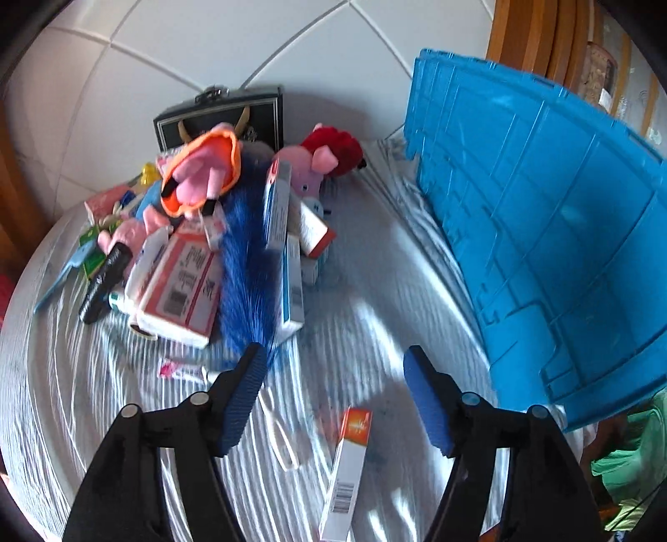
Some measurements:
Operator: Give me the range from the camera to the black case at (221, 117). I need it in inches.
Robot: About 15.6 inches.
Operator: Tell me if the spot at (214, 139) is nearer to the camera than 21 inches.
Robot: Yes
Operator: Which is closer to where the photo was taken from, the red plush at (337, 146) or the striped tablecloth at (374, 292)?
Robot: That would be the striped tablecloth.
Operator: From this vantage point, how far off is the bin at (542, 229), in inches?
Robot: It's roughly 5.8 inches from the lens.
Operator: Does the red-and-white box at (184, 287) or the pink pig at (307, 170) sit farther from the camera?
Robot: The pink pig, it's more distant.
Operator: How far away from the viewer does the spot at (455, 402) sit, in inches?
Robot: Approximately 2.8 inches.
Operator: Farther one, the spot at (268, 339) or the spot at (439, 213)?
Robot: The spot at (439, 213) is more distant.
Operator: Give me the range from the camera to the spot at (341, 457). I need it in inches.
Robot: The camera is 7.7 inches from the spot at (341, 457).
